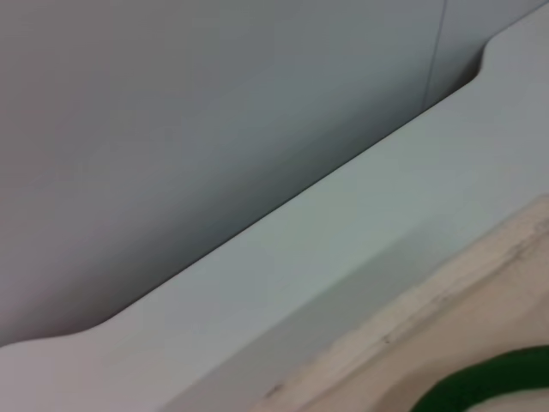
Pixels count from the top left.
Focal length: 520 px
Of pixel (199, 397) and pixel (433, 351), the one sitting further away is pixel (199, 397).
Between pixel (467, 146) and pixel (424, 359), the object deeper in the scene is pixel (467, 146).
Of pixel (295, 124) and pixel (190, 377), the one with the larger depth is pixel (295, 124).
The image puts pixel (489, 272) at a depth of 19.6 centimeters.
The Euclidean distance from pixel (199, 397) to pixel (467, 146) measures 22.5 centimeters.
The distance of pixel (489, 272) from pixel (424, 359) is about 4.0 centimeters.
